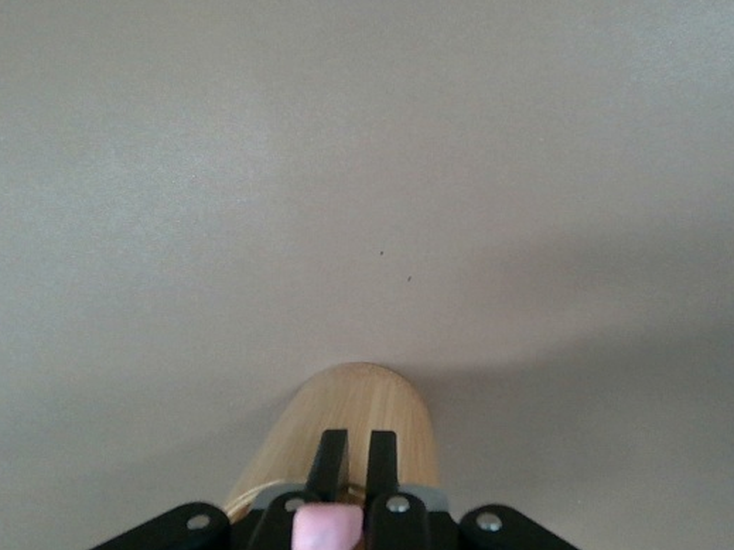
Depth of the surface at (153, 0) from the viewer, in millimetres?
276
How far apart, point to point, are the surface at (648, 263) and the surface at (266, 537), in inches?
9.3
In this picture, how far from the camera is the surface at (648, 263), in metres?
0.270
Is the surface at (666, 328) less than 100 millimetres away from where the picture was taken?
no
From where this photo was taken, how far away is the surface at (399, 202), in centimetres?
27.8
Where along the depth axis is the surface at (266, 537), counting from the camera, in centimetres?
10.9
